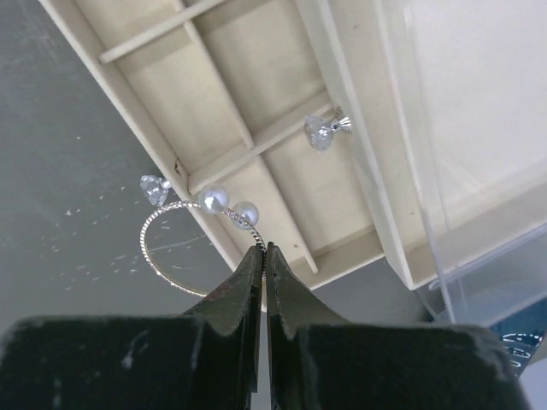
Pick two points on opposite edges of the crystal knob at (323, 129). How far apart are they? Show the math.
Real size ≈ 2.1 cm
Endpoints: (308, 136), (349, 119)
Apparent size = √((349 - 308)² + (136 - 119)²) = 44 px
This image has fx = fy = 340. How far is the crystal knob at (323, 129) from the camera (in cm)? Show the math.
Depth = focal length · real size / apparent size = 340 · 2.1 / 44 = 16.2 cm
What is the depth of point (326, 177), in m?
0.226
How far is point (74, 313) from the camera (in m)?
0.237
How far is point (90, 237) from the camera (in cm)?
21.1
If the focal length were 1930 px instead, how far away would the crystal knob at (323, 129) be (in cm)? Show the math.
Depth = focal length · real size / apparent size = 1930 · 2.1 / 44 = 92.1 cm
